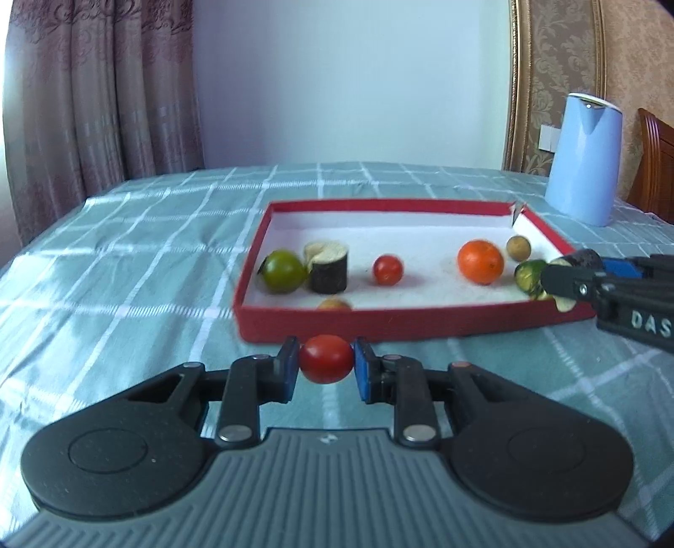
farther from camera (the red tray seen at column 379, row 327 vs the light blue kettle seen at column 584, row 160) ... The light blue kettle.
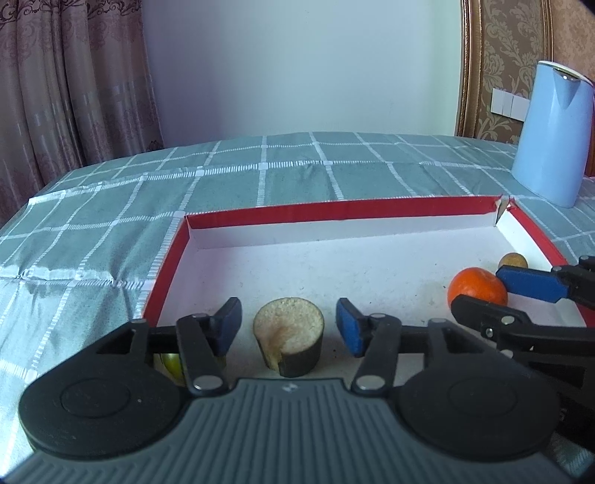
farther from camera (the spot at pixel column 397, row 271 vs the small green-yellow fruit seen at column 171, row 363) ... The spot at pixel column 397, row 271.
